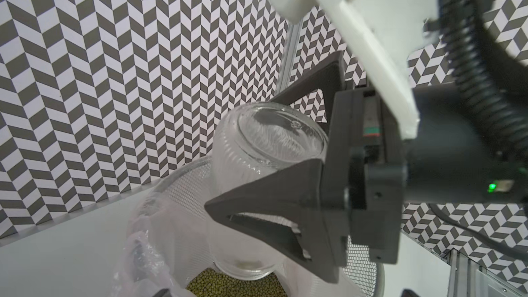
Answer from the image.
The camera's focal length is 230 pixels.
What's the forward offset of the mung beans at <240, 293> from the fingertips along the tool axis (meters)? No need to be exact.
Around 0.17 meters to go.
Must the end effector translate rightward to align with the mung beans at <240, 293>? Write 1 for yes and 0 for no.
0
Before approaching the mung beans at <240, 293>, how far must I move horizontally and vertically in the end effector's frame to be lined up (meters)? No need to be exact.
You'd move 0.05 meters left and 0.24 meters down.
